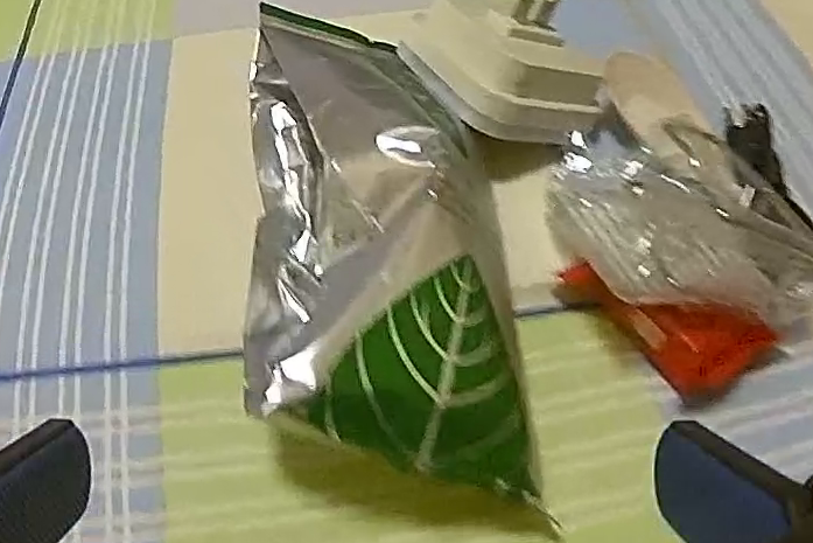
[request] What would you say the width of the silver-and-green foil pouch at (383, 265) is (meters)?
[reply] 0.073 m
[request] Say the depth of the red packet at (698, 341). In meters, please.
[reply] 0.245 m.
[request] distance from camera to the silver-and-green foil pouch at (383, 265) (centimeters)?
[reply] Close to 22.7 cm.
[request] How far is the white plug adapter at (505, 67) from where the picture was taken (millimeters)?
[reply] It's 290 mm away.
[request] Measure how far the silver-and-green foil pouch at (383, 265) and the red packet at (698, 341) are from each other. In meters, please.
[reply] Estimated: 0.099 m.
